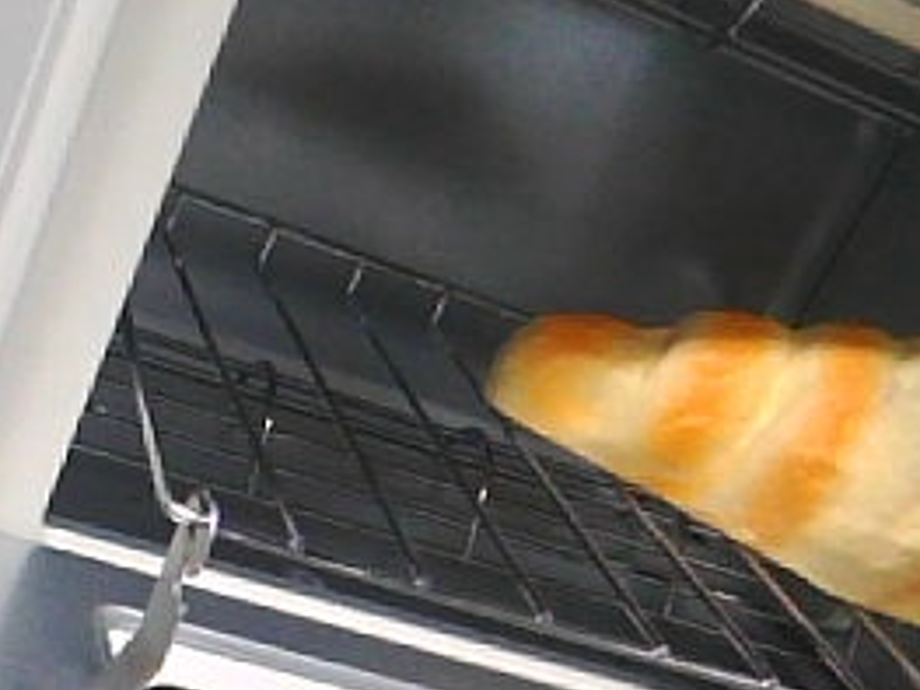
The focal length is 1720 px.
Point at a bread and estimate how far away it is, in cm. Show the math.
Location: (876, 460)
Opposite edges: (809, 580), (889, 337)
Apparent span = sqrt((889 - 809)**2 + (580 - 337)**2) = 256 px
True span ~ 5.2 cm
Depth = focal length * true span / apparent span = 1720 * 5.2 / 256 = 34.9 cm
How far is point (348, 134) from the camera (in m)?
0.539
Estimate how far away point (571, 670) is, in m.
0.355
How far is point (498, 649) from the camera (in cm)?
34.8
